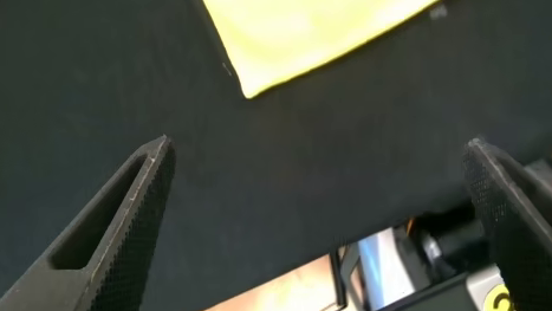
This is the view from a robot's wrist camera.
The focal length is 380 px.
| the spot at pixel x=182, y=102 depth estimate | 42.8 cm. |
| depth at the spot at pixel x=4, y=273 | 42.6 cm. |
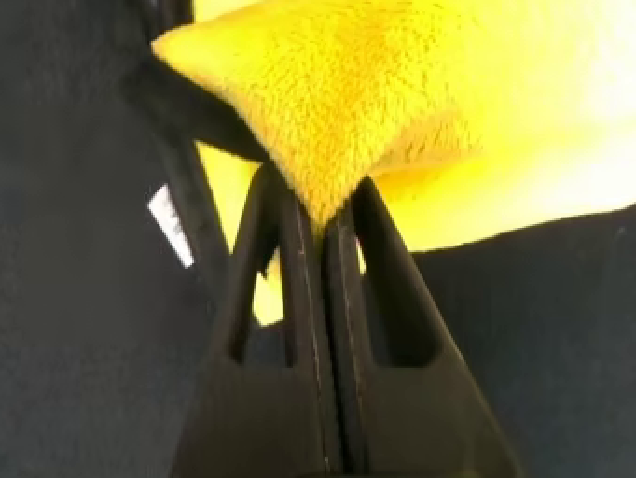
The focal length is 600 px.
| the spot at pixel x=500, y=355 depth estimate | 22.7 cm. |
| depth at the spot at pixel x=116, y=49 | 15.7 cm. |
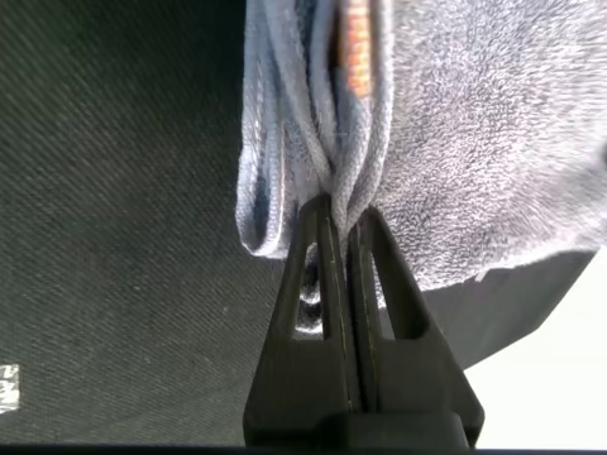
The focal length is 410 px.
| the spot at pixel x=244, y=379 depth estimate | 21.8 cm. |
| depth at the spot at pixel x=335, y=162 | 10.6 cm. |
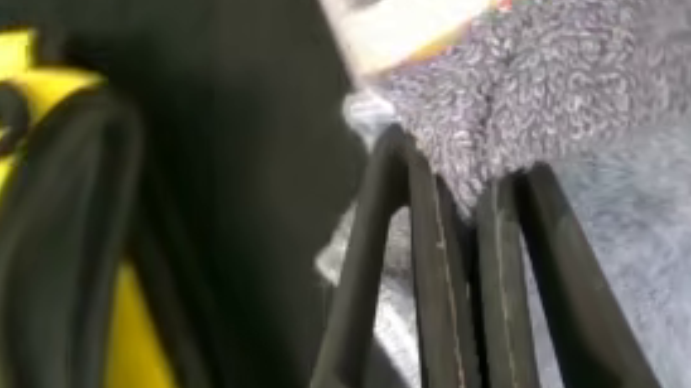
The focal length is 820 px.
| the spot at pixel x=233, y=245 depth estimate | 21.6 cm. |
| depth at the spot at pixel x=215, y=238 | 21.6 cm. |
